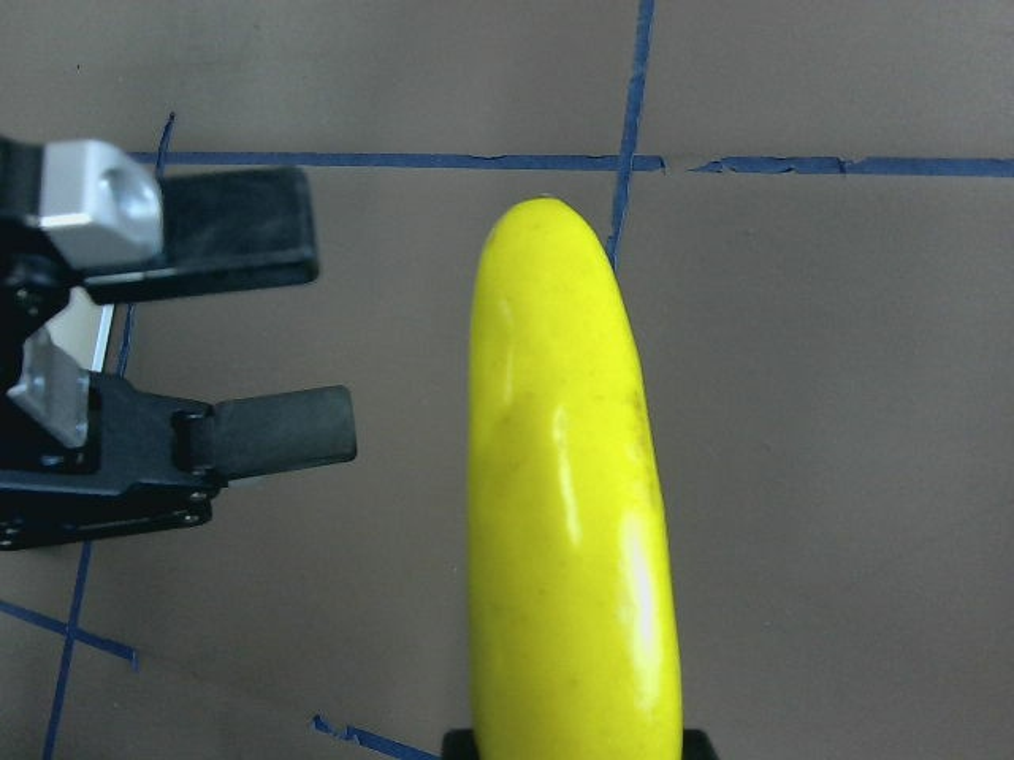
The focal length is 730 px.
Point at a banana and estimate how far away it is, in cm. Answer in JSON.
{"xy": [575, 657], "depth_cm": 11.9}
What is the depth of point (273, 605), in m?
0.526
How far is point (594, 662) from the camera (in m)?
0.119
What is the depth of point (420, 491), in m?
0.493
